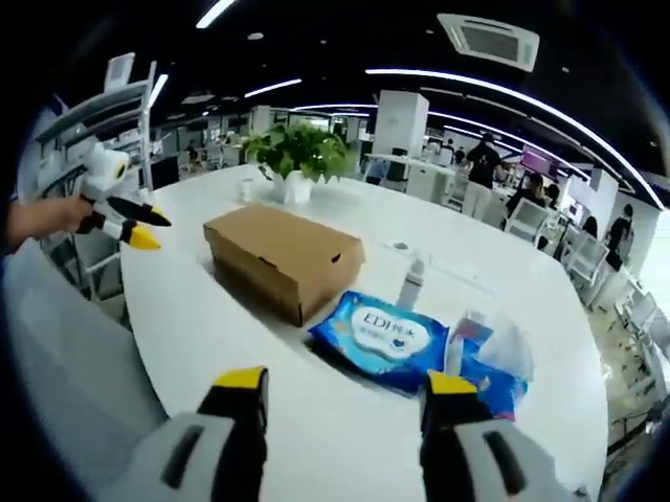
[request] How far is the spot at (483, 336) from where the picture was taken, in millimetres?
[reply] 257 mm
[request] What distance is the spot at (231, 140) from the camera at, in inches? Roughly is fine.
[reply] 193 in
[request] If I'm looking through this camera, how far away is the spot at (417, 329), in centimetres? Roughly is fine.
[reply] 29 cm
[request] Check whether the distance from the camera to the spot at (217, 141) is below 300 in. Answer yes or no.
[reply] Yes
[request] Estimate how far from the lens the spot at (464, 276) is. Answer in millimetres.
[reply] 483 mm
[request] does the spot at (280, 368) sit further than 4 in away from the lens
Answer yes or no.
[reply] Yes
